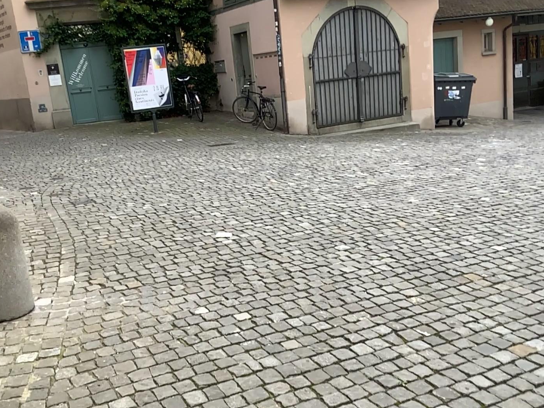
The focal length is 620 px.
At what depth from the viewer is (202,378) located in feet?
9.49

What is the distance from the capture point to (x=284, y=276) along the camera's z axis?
4.19m

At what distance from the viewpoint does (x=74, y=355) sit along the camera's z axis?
315 centimetres

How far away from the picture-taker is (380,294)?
3827 millimetres

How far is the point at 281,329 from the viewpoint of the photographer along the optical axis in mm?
3398

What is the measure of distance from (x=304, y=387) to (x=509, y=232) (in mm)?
2889

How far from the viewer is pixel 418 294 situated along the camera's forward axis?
382 cm

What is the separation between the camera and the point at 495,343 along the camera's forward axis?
316 centimetres

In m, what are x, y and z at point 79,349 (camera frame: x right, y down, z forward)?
(-1.01, 0.77, 3.21)

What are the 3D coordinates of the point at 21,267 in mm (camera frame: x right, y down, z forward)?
(-1529, 391, 3711)

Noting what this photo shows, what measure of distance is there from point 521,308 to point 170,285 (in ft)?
7.05

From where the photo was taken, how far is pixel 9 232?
367 cm

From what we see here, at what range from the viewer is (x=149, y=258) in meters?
4.64

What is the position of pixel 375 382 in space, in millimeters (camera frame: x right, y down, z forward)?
(465, 805, 2833)
